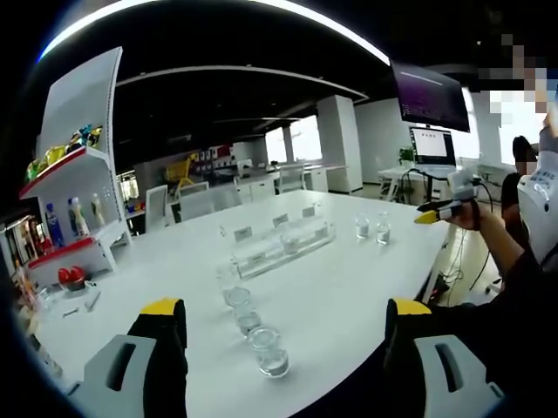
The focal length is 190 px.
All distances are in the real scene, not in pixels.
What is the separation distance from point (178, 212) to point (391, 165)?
202.37 inches

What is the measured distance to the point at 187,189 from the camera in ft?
7.036

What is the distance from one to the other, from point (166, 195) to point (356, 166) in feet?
14.463

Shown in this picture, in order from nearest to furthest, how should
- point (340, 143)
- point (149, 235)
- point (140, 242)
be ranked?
point (140, 242)
point (149, 235)
point (340, 143)

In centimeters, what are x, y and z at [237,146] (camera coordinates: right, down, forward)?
(-146.0, -204.3, 534.6)

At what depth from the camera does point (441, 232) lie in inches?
18.98

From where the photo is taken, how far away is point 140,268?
1.703ft

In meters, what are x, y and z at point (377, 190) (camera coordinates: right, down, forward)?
(2.370, -0.581, 4.330)

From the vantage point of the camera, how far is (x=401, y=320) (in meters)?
0.071

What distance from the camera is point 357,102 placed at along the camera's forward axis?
456.4 cm

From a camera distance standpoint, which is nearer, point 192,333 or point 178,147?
point 192,333

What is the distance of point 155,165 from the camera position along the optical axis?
14.240 ft

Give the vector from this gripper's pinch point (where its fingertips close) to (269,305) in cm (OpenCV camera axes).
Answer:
(-2.8, 14.0, 22.3)

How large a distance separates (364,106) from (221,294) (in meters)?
5.895

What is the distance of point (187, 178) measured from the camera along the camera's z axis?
2.423m

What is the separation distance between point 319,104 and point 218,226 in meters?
4.753

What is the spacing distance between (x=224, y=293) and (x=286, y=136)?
5.993 meters

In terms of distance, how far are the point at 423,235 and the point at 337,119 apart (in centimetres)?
440.0

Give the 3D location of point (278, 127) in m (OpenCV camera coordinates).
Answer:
(-0.211, -2.857, 5.751)

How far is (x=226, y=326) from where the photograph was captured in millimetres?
295

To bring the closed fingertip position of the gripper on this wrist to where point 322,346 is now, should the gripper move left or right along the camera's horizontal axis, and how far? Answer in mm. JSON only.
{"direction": "right", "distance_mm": 62}

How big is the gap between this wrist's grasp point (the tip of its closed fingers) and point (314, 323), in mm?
225

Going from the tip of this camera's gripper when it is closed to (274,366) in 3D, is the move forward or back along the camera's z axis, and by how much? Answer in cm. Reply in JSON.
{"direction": "forward", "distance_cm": 5.5}

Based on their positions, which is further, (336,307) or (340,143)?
(340,143)

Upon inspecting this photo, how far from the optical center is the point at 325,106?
422.4cm

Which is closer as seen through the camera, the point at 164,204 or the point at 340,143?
the point at 164,204

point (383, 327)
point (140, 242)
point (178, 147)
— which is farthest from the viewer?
point (178, 147)
